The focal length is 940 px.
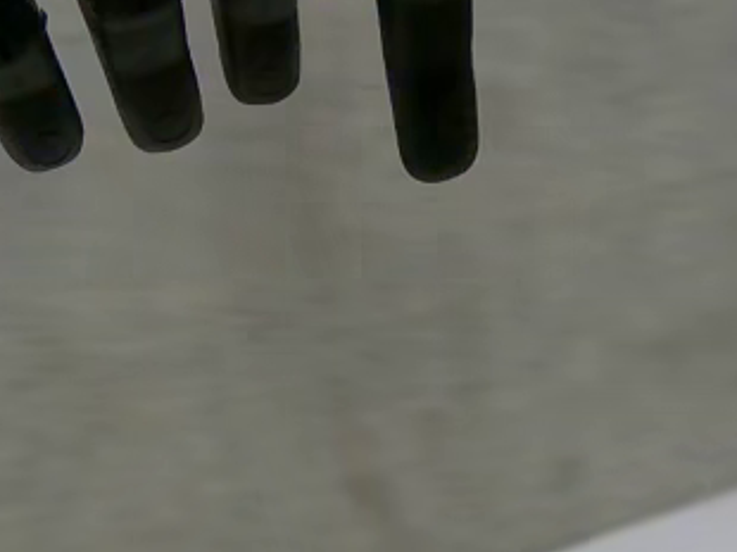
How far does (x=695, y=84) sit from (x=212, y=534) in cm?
56.6

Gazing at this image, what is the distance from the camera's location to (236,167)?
28.31 inches

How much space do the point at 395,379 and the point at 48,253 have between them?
277mm

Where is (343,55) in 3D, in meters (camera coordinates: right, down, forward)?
(-0.017, -0.165, 0.742)

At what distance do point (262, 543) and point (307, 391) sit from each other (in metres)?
0.126

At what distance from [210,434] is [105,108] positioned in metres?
0.246

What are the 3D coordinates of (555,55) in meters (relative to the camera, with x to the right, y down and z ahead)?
(0.156, -0.181, 0.795)

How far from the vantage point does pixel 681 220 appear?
32.83 inches

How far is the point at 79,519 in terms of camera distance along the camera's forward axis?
0.689 meters

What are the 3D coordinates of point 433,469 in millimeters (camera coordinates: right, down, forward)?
(55, 163, 770)

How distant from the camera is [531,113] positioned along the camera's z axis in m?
0.789

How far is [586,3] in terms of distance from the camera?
80.2 centimetres

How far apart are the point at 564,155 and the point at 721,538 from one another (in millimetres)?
352

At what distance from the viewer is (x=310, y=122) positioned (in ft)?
2.411

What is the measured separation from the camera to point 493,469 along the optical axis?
2.578 feet

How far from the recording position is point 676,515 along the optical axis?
83.0 centimetres

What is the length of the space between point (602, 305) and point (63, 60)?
468 millimetres

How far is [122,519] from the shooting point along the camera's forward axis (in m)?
0.698
